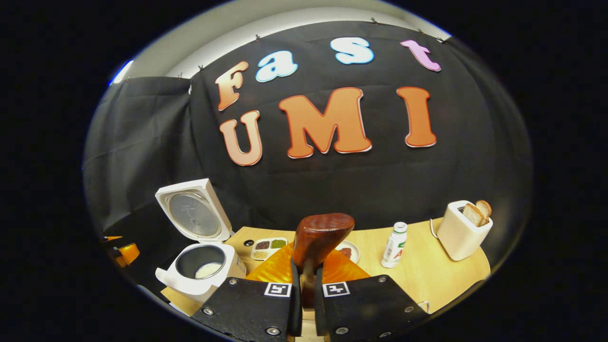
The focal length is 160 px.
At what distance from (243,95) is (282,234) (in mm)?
905

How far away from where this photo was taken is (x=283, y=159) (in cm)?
76.4

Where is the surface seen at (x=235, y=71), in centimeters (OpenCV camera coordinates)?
(-44.0, -74.6, 68.1)

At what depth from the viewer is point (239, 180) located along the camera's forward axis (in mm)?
963

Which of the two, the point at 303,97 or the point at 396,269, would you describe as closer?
the point at 396,269

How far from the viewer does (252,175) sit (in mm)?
851

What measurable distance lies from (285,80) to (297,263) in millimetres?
820

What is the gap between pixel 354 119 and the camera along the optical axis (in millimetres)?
607

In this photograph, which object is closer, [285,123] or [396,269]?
[396,269]

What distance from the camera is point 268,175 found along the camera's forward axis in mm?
817

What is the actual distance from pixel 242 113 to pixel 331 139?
52.2 centimetres

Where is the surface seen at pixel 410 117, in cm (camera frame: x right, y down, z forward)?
(47.4, -28.9, 52.0)

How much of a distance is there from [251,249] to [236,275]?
1.069ft

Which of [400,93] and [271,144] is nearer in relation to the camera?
[400,93]

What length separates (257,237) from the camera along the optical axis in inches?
29.76

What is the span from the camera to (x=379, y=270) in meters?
0.370

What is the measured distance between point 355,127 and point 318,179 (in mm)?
330

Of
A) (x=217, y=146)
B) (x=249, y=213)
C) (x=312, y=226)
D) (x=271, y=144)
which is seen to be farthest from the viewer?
(x=249, y=213)

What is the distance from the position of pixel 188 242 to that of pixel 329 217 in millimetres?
1006

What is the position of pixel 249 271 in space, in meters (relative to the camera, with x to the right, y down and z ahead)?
(-0.224, 0.447, 0.472)

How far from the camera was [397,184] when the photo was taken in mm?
622

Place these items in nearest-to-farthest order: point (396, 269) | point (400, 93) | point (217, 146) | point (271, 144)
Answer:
point (396, 269)
point (400, 93)
point (271, 144)
point (217, 146)

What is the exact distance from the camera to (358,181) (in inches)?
26.81
